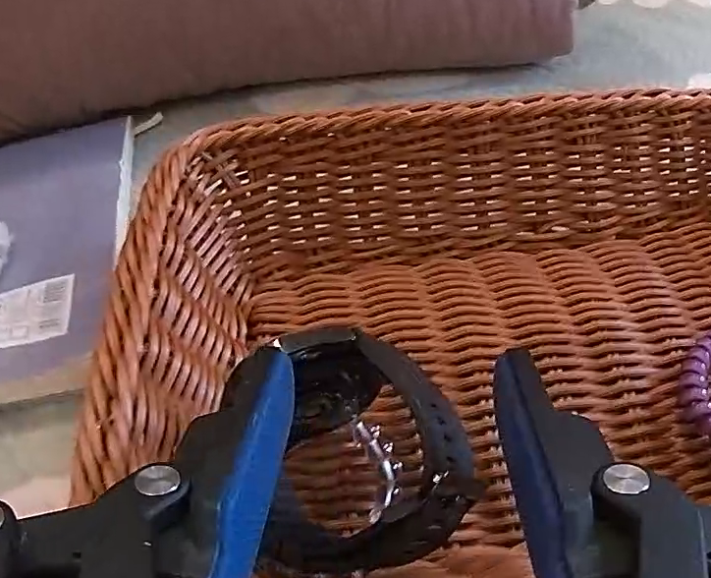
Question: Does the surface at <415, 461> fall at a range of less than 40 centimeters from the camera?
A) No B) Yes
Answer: B

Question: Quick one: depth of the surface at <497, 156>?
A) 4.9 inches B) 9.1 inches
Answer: B

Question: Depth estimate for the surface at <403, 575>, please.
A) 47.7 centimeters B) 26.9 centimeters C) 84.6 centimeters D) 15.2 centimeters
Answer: D

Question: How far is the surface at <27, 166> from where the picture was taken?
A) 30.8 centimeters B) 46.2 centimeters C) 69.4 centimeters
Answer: A

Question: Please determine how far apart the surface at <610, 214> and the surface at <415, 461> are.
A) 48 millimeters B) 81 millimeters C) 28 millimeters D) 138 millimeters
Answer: D

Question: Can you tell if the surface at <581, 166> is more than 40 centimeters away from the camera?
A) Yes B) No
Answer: B

